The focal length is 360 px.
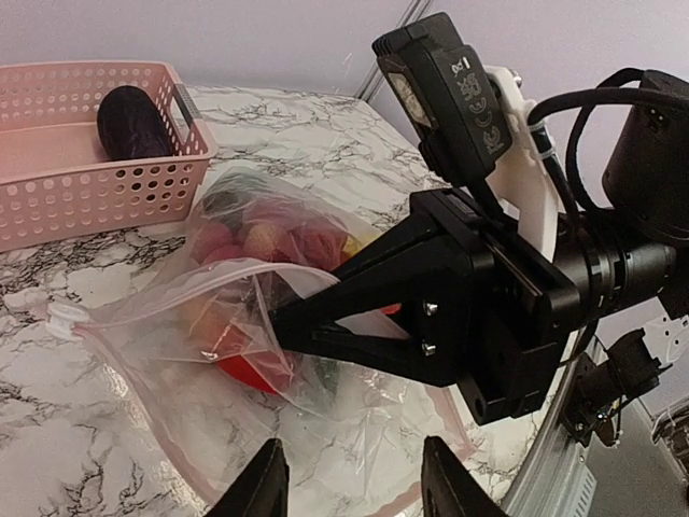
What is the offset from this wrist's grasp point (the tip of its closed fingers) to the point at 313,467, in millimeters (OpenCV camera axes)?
(-29, 97, 148)

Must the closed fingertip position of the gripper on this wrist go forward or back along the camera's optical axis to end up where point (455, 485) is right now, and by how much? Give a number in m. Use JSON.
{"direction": "back", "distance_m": 0.027}

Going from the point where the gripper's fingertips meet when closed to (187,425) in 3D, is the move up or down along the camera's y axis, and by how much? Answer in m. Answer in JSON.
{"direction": "down", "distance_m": 0.058}

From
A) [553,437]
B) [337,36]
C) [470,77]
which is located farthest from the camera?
[337,36]

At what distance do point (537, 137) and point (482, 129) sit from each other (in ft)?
0.060

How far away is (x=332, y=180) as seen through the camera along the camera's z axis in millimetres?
506

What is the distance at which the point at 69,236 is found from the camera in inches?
9.80

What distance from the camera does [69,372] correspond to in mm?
195

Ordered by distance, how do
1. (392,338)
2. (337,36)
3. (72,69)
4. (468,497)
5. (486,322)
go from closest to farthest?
1. (468,497)
2. (486,322)
3. (392,338)
4. (72,69)
5. (337,36)

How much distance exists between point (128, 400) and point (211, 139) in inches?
8.88

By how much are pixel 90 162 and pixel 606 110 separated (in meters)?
0.790

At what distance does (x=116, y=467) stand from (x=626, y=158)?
32.3 centimetres

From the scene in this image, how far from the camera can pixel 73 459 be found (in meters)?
0.162

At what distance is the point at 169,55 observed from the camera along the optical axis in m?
0.456

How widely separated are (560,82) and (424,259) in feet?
2.158

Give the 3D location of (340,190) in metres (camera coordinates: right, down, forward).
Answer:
(-0.015, -0.105, 0.499)

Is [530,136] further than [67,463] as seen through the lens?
No

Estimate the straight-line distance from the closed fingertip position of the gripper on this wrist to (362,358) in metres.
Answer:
0.055

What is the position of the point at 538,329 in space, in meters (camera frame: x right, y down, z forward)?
(0.059, 0.020, 0.103)

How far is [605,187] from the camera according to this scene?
136 millimetres

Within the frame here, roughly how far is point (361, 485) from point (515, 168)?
0.248 meters

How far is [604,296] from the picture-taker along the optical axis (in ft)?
0.431

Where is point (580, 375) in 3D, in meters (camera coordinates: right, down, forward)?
(0.362, 0.173, 0.477)

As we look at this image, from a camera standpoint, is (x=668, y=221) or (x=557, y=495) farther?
(x=557, y=495)

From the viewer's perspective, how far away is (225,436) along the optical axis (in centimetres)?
22.8

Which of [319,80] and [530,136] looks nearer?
[530,136]

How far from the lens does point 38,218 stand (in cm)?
21.1
